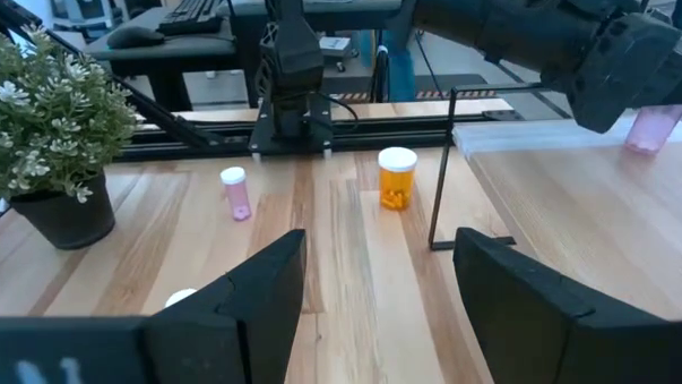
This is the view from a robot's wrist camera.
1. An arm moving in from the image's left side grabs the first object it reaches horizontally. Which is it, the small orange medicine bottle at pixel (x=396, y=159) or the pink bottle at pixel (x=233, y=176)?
The pink bottle
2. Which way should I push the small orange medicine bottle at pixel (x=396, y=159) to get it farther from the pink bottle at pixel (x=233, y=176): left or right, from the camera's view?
Right
